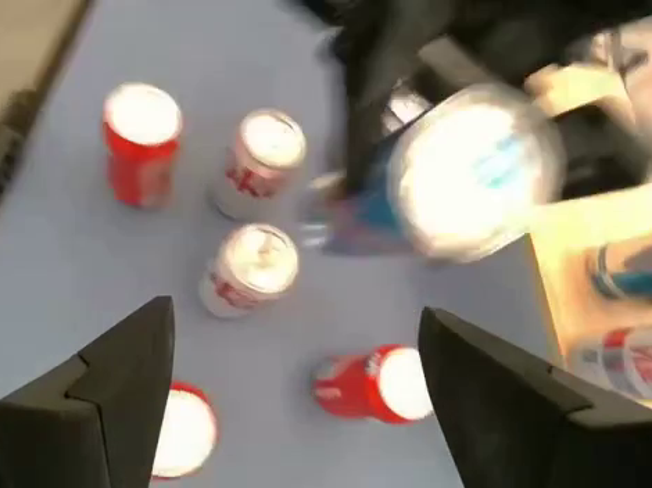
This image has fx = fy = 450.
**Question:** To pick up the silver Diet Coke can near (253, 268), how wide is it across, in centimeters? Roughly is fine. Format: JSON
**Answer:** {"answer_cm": 6}

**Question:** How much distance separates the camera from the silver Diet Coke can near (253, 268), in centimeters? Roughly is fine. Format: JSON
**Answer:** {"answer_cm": 35}

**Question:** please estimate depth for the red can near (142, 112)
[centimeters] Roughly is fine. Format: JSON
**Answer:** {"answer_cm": 35}

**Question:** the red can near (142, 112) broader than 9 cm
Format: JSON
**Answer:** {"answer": false}

